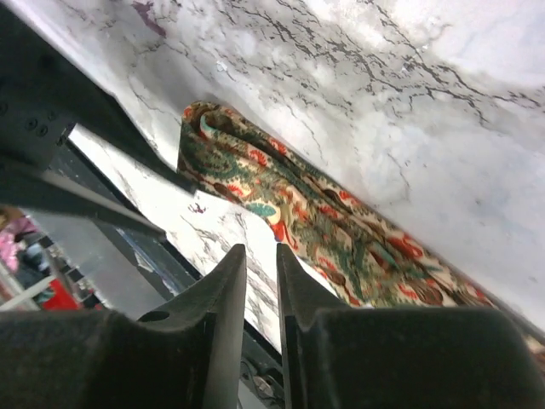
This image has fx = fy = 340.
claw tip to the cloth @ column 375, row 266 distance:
2 inches
